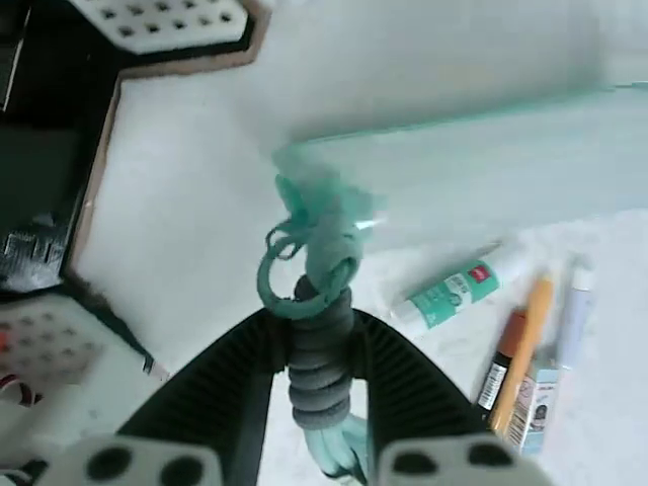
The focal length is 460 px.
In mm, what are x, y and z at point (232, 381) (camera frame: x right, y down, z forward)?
(-22, 30, 99)

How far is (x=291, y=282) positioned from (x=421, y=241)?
0.077 m

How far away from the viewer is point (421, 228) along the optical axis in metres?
0.254

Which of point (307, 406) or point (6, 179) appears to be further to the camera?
point (6, 179)

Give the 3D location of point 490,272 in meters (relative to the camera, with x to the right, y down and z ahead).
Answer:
(0.092, 0.018, 0.270)

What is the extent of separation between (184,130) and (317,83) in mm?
68

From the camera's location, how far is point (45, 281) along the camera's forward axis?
205 millimetres

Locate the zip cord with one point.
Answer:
(303, 269)

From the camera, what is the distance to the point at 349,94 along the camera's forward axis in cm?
23.0

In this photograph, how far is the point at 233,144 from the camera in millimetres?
222

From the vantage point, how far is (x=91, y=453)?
7.4cm

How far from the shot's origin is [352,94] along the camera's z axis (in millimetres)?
231

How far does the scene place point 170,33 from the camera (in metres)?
0.197

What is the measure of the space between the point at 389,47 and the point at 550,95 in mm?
98

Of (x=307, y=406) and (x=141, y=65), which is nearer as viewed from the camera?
(x=307, y=406)

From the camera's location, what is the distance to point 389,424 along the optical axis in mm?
87

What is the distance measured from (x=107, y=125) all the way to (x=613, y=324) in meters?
0.318

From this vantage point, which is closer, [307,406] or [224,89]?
[307,406]
